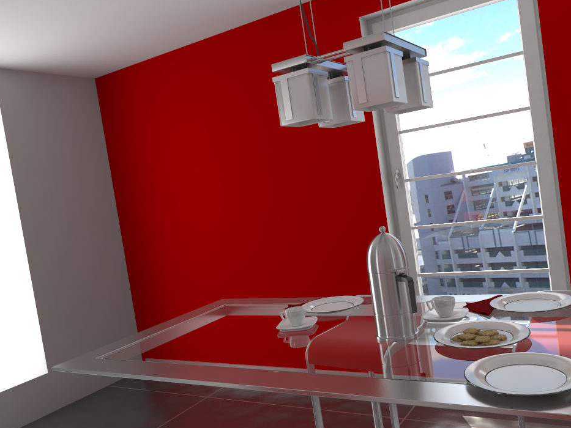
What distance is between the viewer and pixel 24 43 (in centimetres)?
356

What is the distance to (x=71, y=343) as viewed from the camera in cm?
428

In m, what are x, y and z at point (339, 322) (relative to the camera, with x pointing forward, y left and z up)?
(1.61, -0.16, -0.32)

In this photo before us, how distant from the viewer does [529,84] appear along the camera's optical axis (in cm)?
303

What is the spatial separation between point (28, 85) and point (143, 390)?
8.32ft

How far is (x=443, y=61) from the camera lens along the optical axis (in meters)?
3.27

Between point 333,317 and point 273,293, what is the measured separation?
2.34 metres

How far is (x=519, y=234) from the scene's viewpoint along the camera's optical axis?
124 inches

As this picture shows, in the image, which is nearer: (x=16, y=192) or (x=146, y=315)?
(x=16, y=192)

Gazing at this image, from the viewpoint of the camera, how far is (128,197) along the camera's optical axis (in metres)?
4.69

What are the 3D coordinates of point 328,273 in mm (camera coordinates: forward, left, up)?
(3732, -295, -411)

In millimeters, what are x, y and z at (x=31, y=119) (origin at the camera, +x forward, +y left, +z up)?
(4198, 1956, 728)

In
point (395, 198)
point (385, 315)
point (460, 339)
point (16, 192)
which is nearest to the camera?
point (460, 339)

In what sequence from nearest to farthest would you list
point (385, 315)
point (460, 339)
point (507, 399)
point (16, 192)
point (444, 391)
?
1. point (507, 399)
2. point (444, 391)
3. point (460, 339)
4. point (385, 315)
5. point (16, 192)

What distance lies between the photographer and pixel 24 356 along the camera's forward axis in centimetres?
424

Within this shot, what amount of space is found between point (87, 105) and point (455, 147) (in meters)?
3.08

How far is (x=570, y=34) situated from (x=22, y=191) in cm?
375

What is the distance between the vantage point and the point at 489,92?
10.4 feet

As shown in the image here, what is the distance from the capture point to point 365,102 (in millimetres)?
1235

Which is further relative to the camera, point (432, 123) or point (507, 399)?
point (432, 123)

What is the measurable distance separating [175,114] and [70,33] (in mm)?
1009

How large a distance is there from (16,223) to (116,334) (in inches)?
49.5
